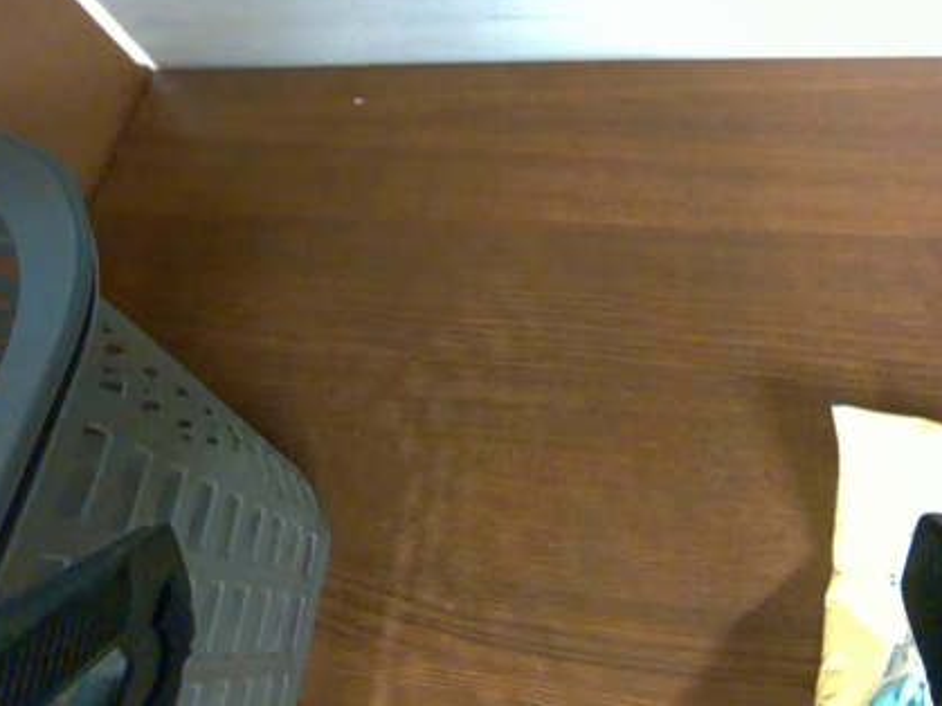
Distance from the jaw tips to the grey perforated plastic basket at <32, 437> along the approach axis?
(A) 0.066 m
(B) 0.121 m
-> (A) 0.066 m
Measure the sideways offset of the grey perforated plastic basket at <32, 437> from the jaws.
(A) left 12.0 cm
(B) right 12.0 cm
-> (A) left 12.0 cm
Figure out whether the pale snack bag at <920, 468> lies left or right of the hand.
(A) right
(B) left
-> (A) right
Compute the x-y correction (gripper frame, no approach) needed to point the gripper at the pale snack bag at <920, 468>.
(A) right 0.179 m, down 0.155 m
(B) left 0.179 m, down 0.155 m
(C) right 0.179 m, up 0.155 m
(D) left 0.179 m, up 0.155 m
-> (A) right 0.179 m, down 0.155 m
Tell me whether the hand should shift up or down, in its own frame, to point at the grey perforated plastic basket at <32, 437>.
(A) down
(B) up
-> (A) down
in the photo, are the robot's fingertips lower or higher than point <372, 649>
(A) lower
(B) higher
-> (B) higher
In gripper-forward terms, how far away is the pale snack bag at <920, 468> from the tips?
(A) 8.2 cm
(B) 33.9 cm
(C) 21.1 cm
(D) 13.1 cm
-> (C) 21.1 cm
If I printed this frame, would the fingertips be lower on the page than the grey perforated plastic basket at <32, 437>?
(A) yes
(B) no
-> (A) yes
